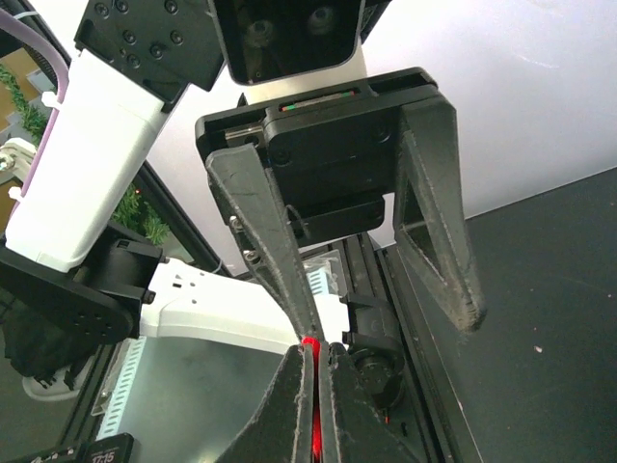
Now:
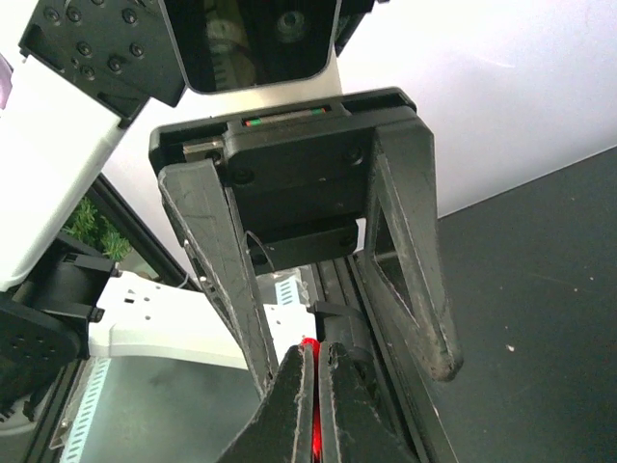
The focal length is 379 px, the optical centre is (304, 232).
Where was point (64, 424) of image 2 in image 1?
[104, 394]
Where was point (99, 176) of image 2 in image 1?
[145, 162]
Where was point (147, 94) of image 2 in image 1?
moved
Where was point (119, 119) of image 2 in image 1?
moved
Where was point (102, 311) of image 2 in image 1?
[154, 293]
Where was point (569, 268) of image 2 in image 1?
[603, 273]
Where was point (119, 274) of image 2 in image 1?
[166, 260]
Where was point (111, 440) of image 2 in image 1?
[147, 411]
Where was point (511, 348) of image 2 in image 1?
[539, 349]
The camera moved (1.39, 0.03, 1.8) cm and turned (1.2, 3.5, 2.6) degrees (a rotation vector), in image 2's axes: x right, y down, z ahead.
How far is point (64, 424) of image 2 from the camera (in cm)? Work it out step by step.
Same point in image 1: (104, 394)
Lens distortion: small
Corrected for the turn = (104, 394) rotated by (-1.2, -3.5, -2.6) degrees = (79, 419)
Parallax in x = 79 - 64 = 15 px
Pixels from centre = 79 - 304 = -225 px
Depth = (focal length * move right - pixels from centre * move ahead) / parallax = (379 * 1.39 - (-225) * 1.8) / 15 = (526.81 - (-405)) / 15 = 931.81 / 15 = 62.1 cm
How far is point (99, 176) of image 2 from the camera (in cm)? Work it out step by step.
Same point in image 1: (145, 162)
Lens distortion: small
Corrected for the turn = (145, 162) rotated by (-1.2, -3.5, -2.6) degrees = (115, 176)
Parallax in x = 115 - 99 = 16 px
Pixels from centre = 115 - 304 = -189 px
Depth = (focal length * move right - pixels from centre * move ahead) / parallax = (379 * 1.39 - (-189) * 1.8) / 16 = (526.81 - (-340.2)) / 16 = 867.01 / 16 = 54.2 cm
